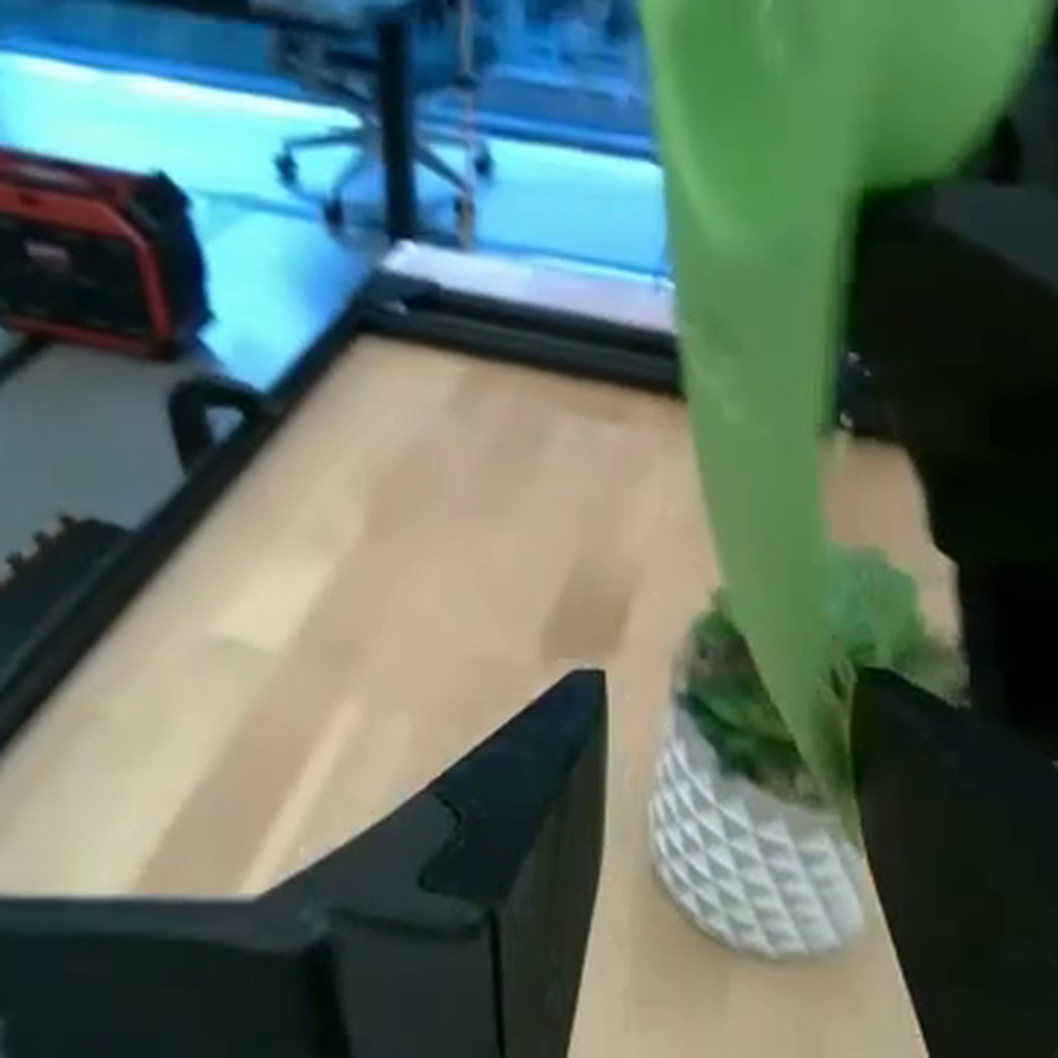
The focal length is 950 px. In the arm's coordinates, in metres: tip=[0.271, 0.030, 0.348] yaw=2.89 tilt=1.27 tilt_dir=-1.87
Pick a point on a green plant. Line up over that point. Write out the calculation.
Green plant: pixel (880, 630)
Going straight down, the gripper lands at: (724, 704)
Error right in the image ≈ 0.114 m
Error up in the image ≈ 0.213 m
Image right, in the arm's axes = (cos(yaw), sin(yaw)) = (cos(2.89), sin(2.89)) = (-0.969, 0.249)
Image up, in the arm's axes = (-sin(yaw), cos(yaw)) = (-0.249, -0.969)
Move = error right × image right + error up × image up = 0.114 × (-0.969, 0.249) + 0.213 × (-0.249, -0.969) = (-0.164, -0.178) m
Target = tip + move = (0.271, 0.030) + (-0.164, -0.178) = (0.107, -0.148) m
Distance to move = √((-0.164)² + (-0.178)²) = 0.242 m
Lined up already (within 0.02 m)? 0.242 ≥ 0.02, so no
